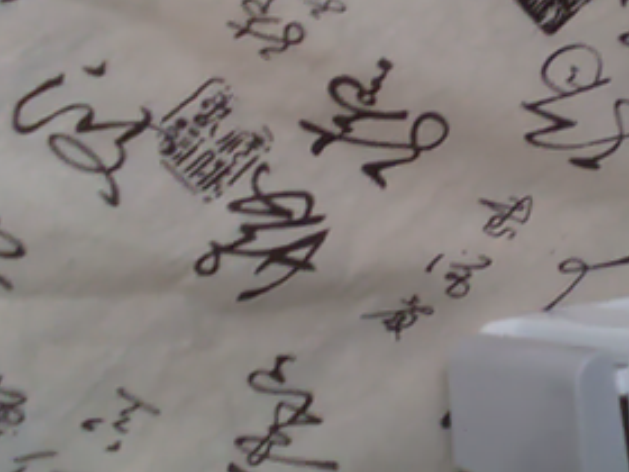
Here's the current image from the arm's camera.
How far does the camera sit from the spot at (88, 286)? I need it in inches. That's 12.0 inches.
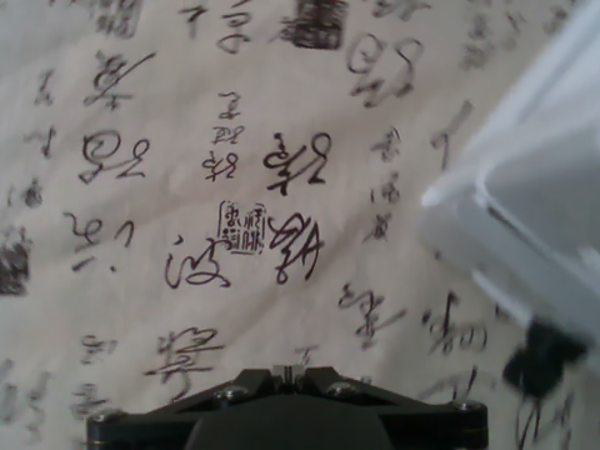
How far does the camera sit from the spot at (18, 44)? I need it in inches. That's 13.2 inches.
